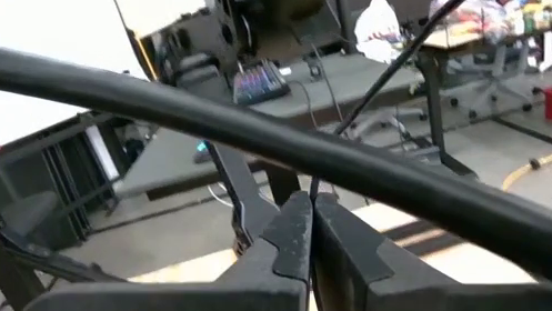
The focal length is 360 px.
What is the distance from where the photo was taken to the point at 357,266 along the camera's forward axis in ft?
0.207

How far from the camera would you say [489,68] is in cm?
277.9

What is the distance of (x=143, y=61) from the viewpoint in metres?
2.922

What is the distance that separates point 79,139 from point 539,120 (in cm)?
341.0

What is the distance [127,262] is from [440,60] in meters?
2.231

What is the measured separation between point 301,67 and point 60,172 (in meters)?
2.118

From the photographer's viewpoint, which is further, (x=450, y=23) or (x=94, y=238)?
(x=94, y=238)

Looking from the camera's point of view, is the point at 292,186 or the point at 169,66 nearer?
the point at 169,66

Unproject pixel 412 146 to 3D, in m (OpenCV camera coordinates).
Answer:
(1.012, -0.071, 2.642)

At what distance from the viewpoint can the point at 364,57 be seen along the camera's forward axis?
1176mm

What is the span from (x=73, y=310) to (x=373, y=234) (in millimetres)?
56

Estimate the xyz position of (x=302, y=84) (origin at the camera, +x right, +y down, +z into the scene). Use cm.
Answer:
(7.6, -19.9, 100.7)

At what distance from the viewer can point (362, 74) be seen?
97.1cm

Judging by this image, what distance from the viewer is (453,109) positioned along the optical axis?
310.1cm

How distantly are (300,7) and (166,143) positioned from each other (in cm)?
91.6

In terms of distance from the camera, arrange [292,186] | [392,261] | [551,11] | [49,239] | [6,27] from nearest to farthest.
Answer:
[392,261] → [292,186] → [551,11] → [6,27] → [49,239]

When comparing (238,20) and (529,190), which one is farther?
(529,190)

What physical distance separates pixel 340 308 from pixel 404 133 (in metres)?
2.961

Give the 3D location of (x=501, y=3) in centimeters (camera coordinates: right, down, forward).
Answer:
(128.0, -86.1, 198.4)

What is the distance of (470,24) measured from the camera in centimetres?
194.9

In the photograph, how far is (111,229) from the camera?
8.957 feet

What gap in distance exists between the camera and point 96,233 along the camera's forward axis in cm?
274.2

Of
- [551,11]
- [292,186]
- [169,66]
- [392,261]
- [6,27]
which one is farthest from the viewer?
[6,27]
